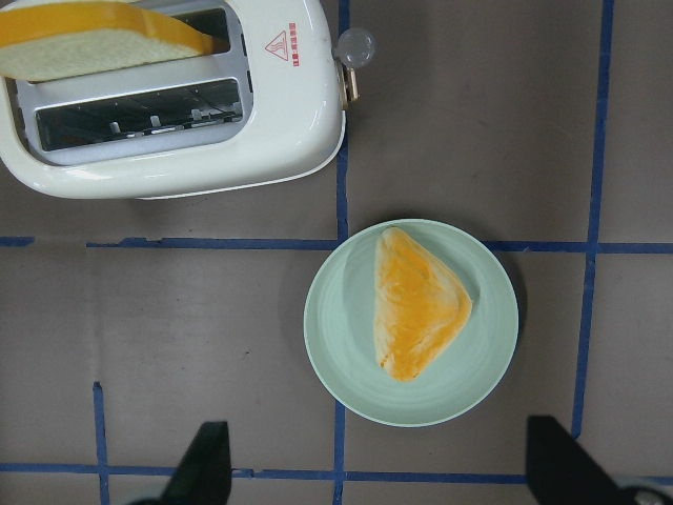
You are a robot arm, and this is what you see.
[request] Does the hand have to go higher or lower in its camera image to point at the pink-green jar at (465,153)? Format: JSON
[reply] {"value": null}
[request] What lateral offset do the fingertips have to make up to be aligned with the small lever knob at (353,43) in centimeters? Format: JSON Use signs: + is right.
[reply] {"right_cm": -0.3}
